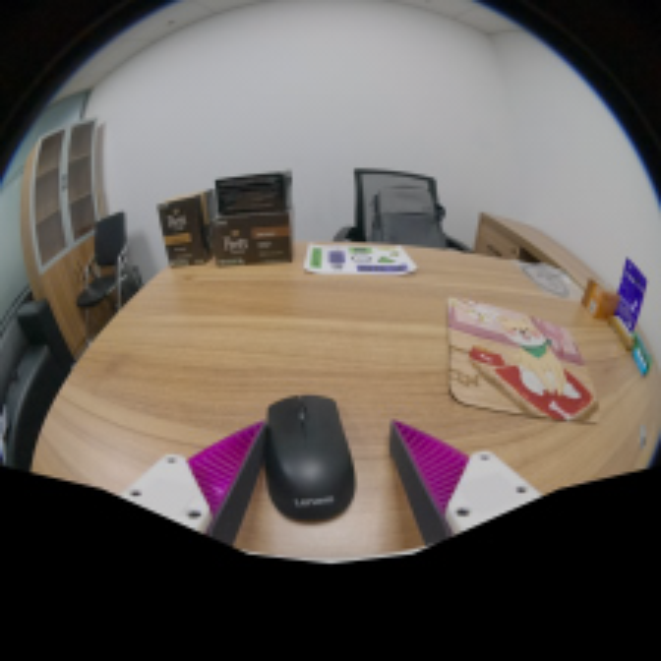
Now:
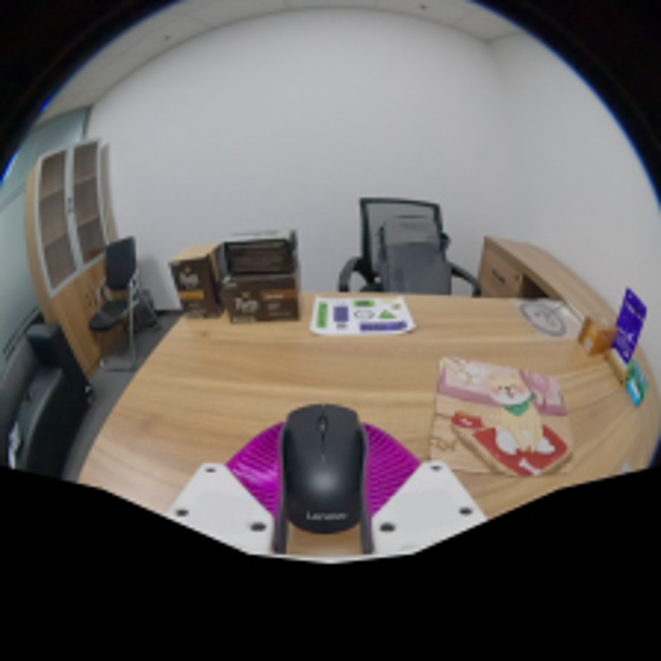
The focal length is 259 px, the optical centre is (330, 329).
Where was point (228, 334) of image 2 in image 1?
[214, 276]
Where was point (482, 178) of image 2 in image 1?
[478, 158]
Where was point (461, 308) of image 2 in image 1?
[463, 261]
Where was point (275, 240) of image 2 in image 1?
[269, 175]
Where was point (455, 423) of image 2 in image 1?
[474, 358]
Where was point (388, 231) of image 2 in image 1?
[382, 200]
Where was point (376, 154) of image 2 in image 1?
[371, 130]
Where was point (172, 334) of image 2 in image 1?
[154, 281]
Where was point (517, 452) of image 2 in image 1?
[545, 394]
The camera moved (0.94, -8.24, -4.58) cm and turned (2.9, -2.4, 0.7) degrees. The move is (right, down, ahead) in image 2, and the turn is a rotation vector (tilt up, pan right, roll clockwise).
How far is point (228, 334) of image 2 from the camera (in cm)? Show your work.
In image 1: (214, 276)
Lens distortion: too large to triangulate
Depth by eye ~ 48.5 cm
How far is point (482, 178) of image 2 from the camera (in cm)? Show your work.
In image 1: (478, 158)
Lens distortion: too large to triangulate
Depth by eye ~ 126.5 cm
